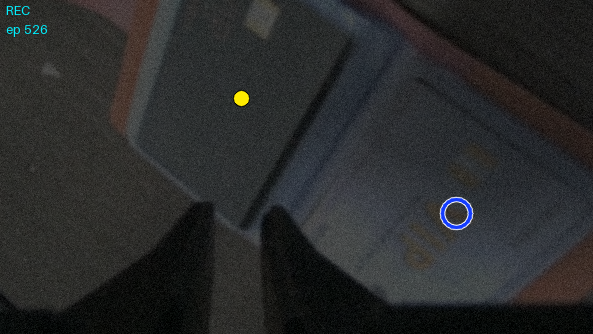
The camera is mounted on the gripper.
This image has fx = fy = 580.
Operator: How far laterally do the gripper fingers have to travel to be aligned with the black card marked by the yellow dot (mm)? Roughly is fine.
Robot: 2 mm to the right
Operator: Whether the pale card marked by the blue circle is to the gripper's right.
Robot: yes
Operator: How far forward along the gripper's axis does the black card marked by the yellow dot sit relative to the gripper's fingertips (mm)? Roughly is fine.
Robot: 46 mm
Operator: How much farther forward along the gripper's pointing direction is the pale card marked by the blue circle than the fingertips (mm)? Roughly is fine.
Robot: 5 mm
